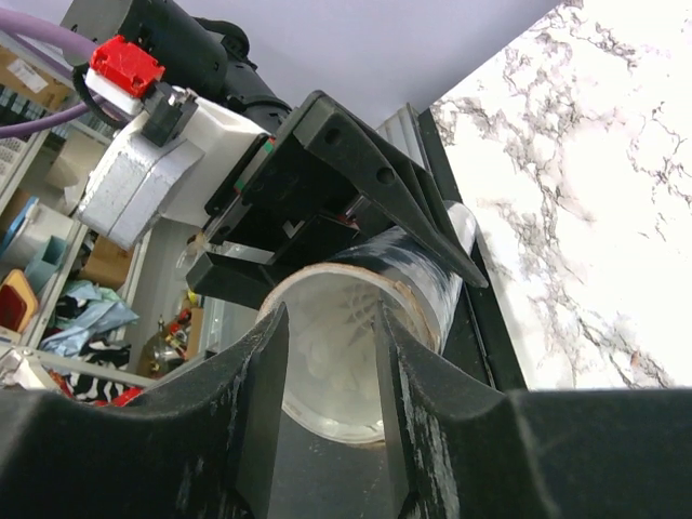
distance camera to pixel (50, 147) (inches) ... 88.1
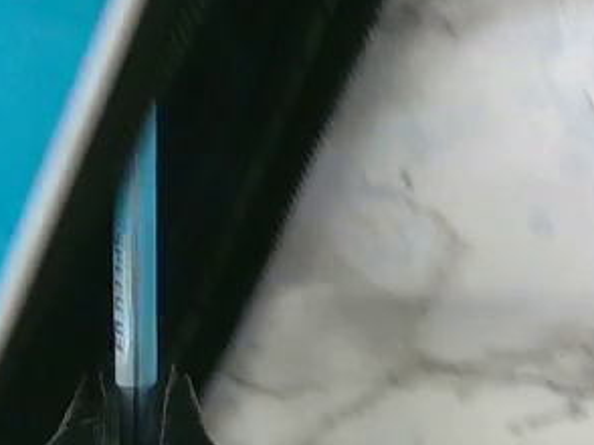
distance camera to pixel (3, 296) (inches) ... 5.1
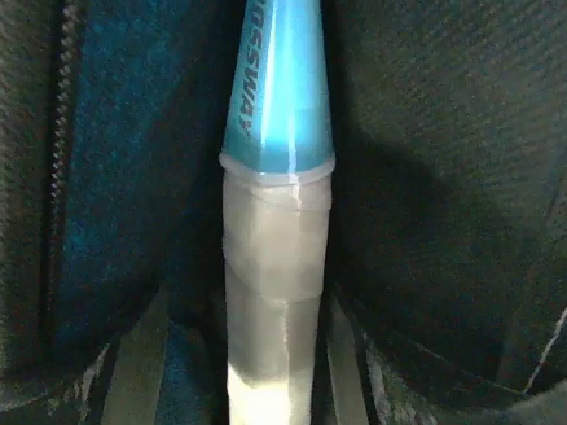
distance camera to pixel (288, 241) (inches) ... 4.9
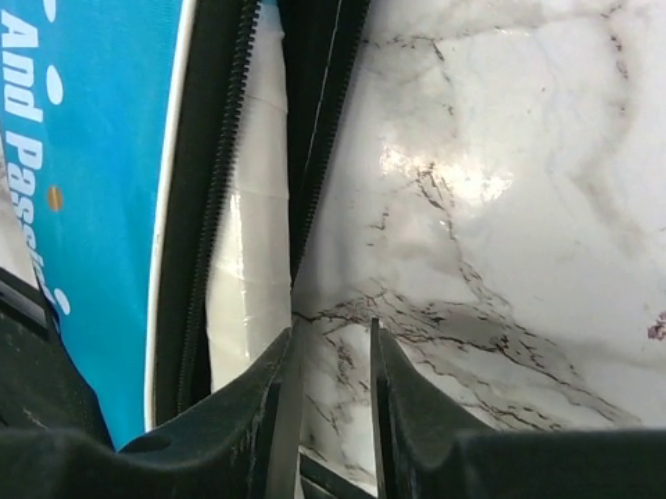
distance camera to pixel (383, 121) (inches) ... 6.1
